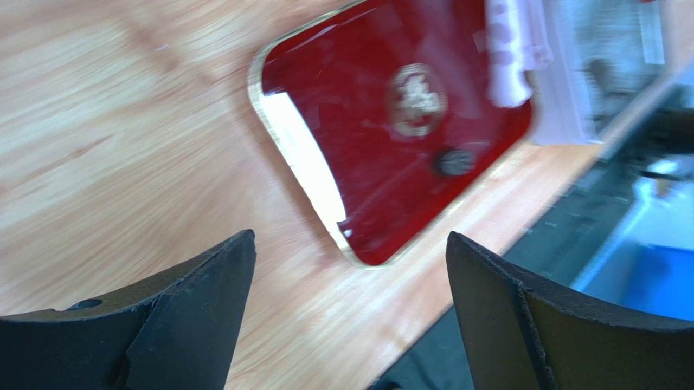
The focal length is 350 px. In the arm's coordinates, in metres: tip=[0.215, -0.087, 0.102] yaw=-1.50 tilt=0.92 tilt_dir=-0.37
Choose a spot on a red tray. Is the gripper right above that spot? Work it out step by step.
Red tray: at (342, 146)
Where the gripper would land: (279, 217)
Error right in the image ~ 0.045 m
Error up in the image ~ 0.048 m
Image right, in the arm's axes = (cos(yaw), sin(yaw)) = (cos(-1.50), sin(-1.50)) = (0.071, -0.997)
Image up, in the arm's axes = (-sin(yaw), cos(yaw)) = (0.997, 0.071)
Move = error right * image right + error up * image up = 0.045 * (0.071, -0.997) + 0.048 * (0.997, 0.071) = (0.051, -0.041) m
Target = tip + move = (0.215, -0.087) + (0.051, -0.041) = (0.266, -0.128) m
Distance to move = sqrt(0.051**2 + (-0.041)**2) = 0.065 m
Lined up (within 0.02 m)? 0.065 >= 0.02, so no
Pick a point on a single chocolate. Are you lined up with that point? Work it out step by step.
Single chocolate: at (454, 161)
Where the gripper would land: (279, 217)
Error right in the image ~ 0.144 m
Error up in the image ~ 0.040 m
Image right, in the arm's axes = (cos(yaw), sin(yaw)) = (cos(-1.50), sin(-1.50)) = (0.071, -0.997)
Image up, in the arm's axes = (-sin(yaw), cos(yaw)) = (0.997, 0.071)
Move = error right * image right + error up * image up = 0.144 * (0.071, -0.997) + 0.040 * (0.997, 0.071) = (0.050, -0.141) m
Target = tip + move = (0.215, -0.087) + (0.050, -0.141) = (0.265, -0.228) m
Distance to move = sqrt(0.050**2 + (-0.141)**2) = 0.150 m
Lined up (within 0.02 m)? 0.150 >= 0.02, so no
